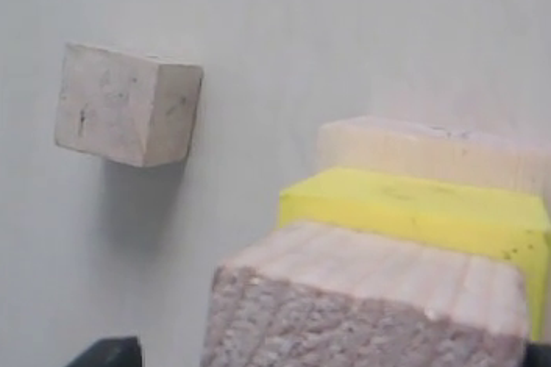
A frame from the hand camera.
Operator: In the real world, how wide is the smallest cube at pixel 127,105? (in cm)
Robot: 5.5
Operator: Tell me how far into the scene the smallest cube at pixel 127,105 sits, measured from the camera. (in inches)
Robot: 11.2
